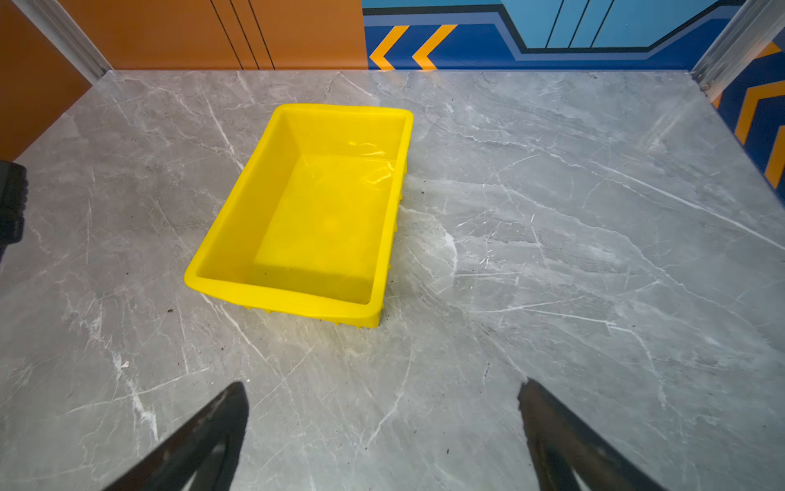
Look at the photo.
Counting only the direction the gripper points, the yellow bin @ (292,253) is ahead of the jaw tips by 23 centimetres.
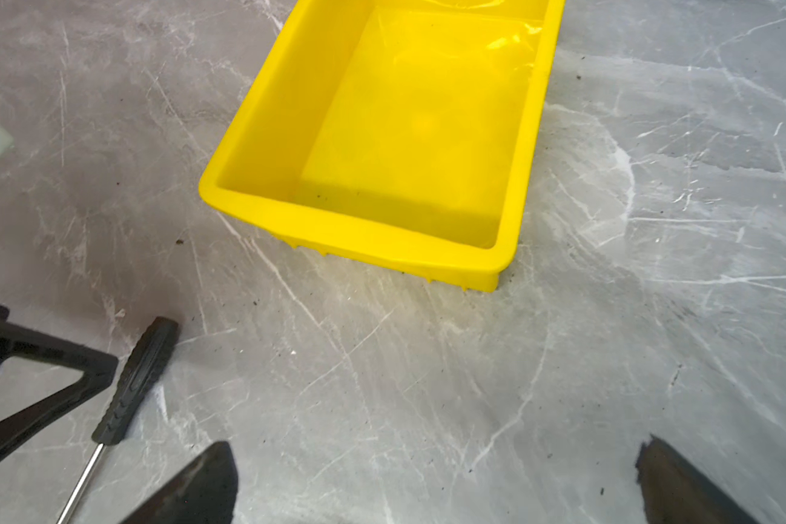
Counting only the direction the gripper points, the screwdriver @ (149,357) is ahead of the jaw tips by 14 centimetres.
